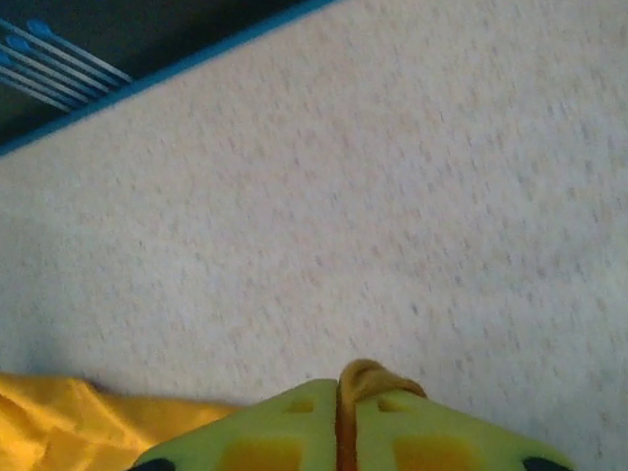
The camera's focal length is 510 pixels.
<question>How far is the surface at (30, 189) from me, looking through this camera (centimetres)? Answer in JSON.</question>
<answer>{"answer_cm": 56.8}</answer>
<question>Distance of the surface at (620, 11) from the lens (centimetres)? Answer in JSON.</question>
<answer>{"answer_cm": 23.9}</answer>
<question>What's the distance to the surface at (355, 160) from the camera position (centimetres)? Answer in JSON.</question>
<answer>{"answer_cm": 31.6}</answer>
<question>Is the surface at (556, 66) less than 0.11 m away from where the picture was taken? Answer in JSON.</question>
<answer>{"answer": false}</answer>
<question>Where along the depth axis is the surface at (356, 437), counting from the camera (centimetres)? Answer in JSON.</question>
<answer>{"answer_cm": 7.1}</answer>
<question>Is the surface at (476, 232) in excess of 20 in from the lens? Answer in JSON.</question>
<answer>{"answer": false}</answer>
